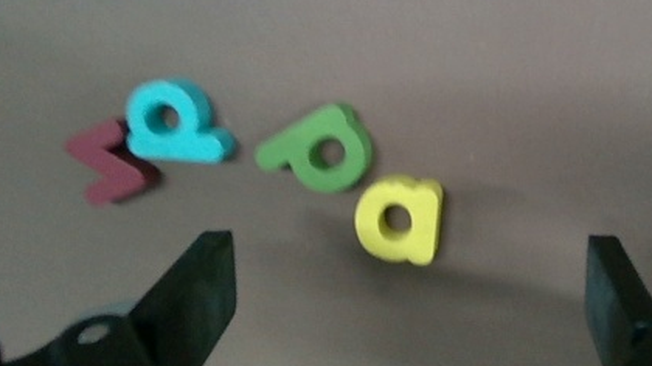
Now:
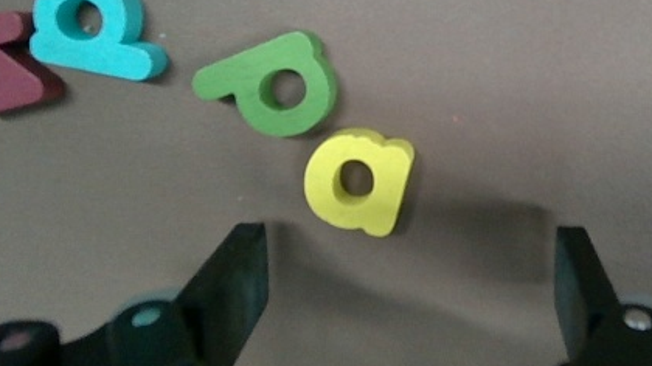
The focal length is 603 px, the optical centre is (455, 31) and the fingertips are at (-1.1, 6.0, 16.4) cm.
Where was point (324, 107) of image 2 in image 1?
[361, 163]
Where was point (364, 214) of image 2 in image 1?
[408, 248]
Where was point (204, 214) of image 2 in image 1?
[281, 265]
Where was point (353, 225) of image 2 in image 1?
[401, 258]
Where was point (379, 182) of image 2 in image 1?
[416, 219]
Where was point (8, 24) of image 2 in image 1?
[110, 129]
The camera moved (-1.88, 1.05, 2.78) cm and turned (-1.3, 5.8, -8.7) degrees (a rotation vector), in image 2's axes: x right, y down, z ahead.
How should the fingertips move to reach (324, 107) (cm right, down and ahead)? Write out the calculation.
Match in image 1: (361, 163)
Lens distortion: small
Without the rotation = (361, 163) rotated by (1.3, -5.8, 8.7) degrees = (280, 131)
Disparity in x = 280 - 324 = -44 px
Pixels from centre = 280 - 455 = -175 px
Depth = (focal length · move right - pixels from centre · move ahead) / disparity = (603 · (-1.88) - (-175) · 2.78) / (-44) = (-1133.64 - (-486.5)) / (-44) = -647.14 / (-44) = 14.7 cm
Right of the camera = (x - centre x) · depth / focal length = (324 - 455) · 14.7 / 603 = -3.2 cm
Down from the camera = (y - centre y) · depth / focal length = (107 - 31) · 14.7 / 603 = 1.9 cm
Offset = (right, down, depth) - fingertips = (-3.2, 1.9, 14.7) - (-1.1, 6.0, 16.4) = (-2.1, -4.1, -1.7) cm
Between the fingers? no
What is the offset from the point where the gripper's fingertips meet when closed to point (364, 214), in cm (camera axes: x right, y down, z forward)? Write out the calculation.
Match in image 1: (408, 248)
Lens distortion: small
Without the rotation = (408, 248) rotated by (1.3, -5.8, 8.7) degrees = (315, 222)
Disparity in x = 315 - 364 = -49 px
Pixels from centre = 315 - 455 = -140 px
Depth = (focal length · move right - pixels from centre · move ahead) / disparity = (603 · (-1.88) - (-140) · 2.78) / (-49) = (-1133.64 - (-389.2)) / (-49) = -744.44 / (-49) = 15.2 cm
Right of the camera = (x - centre x) · depth / focal length = (364 - 455) · 15.2 / 603 = -2.3 cm
Down from the camera = (y - centre y) · depth / focal length = (214 - 31) · 15.2 / 603 = 4.6 cm
Offset = (right, down, depth) - fingertips = (-2.3, 4.6, 15.2) - (-1.1, 6.0, 16.4) = (-1.2, -1.4, -1.2) cm
Between the fingers? maybe
